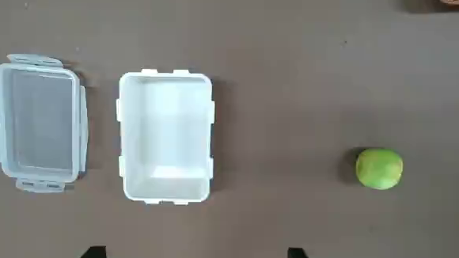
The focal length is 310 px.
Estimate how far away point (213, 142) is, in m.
0.624
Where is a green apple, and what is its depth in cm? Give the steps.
Pixel: (380, 166)
Edge pixels: (379, 148), (379, 189)
Span in pixels = 189 − 148 = 41 px
True span ≈ 7.9 cm
Distance from the camera = focal length × true span / span in pixels = 310 × 7.9 / 41 = 59.7 cm
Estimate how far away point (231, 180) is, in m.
0.643
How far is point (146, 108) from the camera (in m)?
0.605
